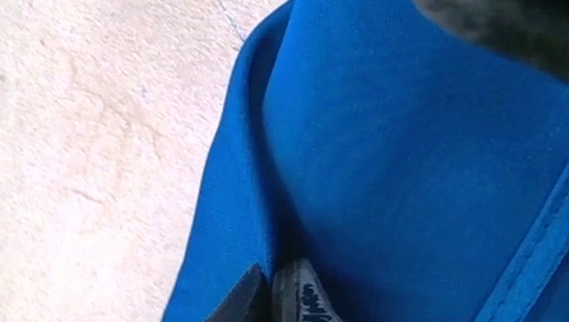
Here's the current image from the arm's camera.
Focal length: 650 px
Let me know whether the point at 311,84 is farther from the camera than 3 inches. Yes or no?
yes
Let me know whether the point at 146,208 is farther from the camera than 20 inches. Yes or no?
no
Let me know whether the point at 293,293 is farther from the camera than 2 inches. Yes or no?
yes
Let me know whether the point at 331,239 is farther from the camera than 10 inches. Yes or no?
no
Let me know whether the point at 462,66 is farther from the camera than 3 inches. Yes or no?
yes
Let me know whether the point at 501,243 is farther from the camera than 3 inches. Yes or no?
yes
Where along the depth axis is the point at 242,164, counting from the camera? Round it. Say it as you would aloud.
six inches
